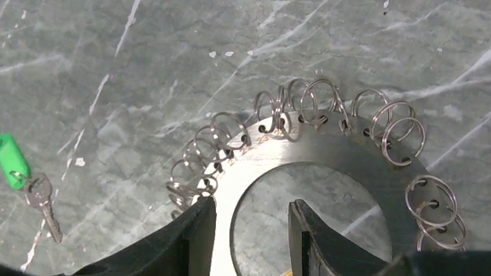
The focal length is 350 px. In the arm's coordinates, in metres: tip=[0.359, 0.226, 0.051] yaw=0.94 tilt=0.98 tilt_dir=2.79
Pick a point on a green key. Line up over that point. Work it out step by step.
Green key: pixel (10, 157)
Spot straight below the gripper: (288, 196)
Error right in the image ≈ -0.218 m
Error up in the image ≈ 0.024 m
Image right, in the arm's axes = (cos(yaw), sin(yaw)) = (cos(0.94), sin(0.94)) = (0.590, 0.808)
Image up, in the arm's axes = (-sin(yaw), cos(yaw)) = (-0.808, 0.590)
Move = error right × image right + error up × image up = -0.218 × (0.590, 0.808) + 0.024 × (-0.808, 0.590) = (-0.148, -0.162) m
Goal = tip + move = (0.359, 0.226) + (-0.148, -0.162) = (0.211, 0.064) m
Length of the move = √((-0.148)² + (-0.162)²) = 0.219 m
Lined up already (within 0.02 m)? 0.219 ≥ 0.02, so no
